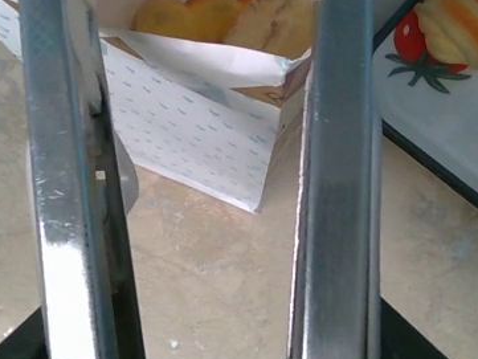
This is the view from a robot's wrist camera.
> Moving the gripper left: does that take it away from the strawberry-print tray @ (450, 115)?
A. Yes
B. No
A
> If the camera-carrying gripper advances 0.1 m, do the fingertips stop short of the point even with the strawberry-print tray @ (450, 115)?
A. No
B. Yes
B
